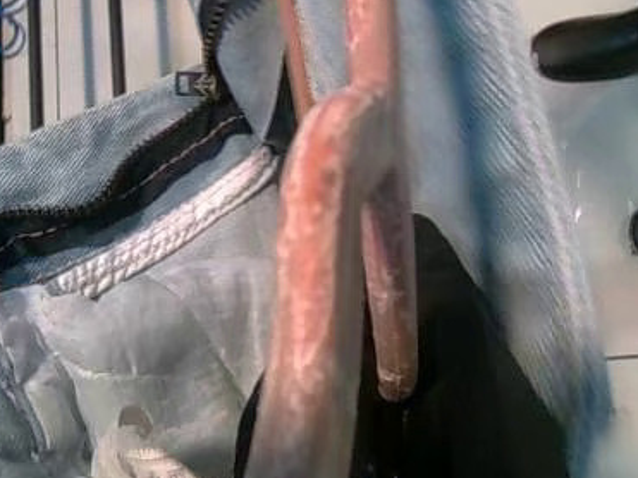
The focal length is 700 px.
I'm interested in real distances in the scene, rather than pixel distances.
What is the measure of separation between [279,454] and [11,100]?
93.6 centimetres

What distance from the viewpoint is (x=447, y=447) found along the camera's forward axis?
0.065 m

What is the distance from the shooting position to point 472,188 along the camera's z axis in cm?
10.3

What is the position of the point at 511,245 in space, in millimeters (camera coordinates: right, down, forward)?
(27, 1, 98)

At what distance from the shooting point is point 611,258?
0.719 m

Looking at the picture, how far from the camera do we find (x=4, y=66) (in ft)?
2.917

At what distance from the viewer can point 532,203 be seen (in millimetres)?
96

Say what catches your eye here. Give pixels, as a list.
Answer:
- pink hanger (329,193)

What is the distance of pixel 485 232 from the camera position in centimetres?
10.2

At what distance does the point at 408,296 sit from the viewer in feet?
0.222

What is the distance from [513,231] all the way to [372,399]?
0.041m

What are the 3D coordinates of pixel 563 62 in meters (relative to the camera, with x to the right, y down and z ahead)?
(0.251, -0.182, 0.716)

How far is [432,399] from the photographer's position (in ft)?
0.221
